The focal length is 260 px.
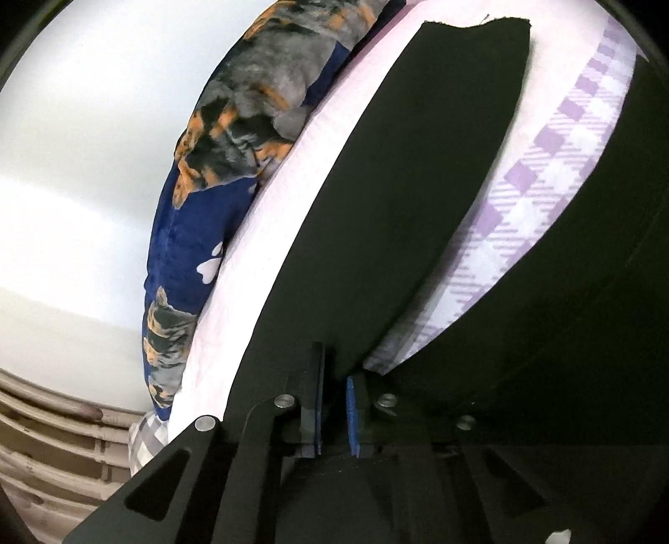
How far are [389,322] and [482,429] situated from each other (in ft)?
0.206

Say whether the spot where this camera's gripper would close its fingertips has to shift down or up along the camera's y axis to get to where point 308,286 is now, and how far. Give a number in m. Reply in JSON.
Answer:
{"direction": "up", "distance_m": 0.035}

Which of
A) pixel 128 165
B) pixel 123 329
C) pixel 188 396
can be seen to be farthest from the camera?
pixel 123 329

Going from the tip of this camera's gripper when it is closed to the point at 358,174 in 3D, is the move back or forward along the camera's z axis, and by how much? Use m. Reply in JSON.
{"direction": "forward", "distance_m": 0.021}

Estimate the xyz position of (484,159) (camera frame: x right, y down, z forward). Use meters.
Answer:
(0.067, -0.054, 0.089)

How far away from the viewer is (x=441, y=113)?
0.354 feet

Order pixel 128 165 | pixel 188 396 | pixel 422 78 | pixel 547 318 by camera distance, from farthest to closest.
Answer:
pixel 188 396, pixel 128 165, pixel 422 78, pixel 547 318

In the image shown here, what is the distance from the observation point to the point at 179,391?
0.475 meters

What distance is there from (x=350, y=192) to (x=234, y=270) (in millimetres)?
212

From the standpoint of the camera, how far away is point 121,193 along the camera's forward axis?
32.2cm

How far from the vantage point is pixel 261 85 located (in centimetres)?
20.3

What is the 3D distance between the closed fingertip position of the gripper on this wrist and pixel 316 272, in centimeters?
5.3

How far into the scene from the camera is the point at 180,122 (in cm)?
29.0

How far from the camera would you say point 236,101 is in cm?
20.8

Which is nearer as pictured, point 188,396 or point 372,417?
point 372,417

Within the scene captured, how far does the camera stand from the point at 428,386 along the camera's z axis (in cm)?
8.9

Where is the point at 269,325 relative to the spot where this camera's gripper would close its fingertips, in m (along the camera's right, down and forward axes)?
(-0.046, -0.006, 0.052)

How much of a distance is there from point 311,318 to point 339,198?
76 millimetres

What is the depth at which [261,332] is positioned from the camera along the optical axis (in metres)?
0.187

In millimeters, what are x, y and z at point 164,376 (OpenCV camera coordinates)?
(-363, 202, 450)

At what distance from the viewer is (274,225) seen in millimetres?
245

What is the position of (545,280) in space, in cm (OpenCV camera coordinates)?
(7.1, -0.1, 6.4)

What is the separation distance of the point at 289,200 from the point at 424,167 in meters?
0.151

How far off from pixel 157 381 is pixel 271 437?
586 millimetres

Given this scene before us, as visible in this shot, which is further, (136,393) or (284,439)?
(136,393)

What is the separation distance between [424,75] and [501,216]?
115 mm

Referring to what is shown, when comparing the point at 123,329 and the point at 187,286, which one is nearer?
the point at 187,286
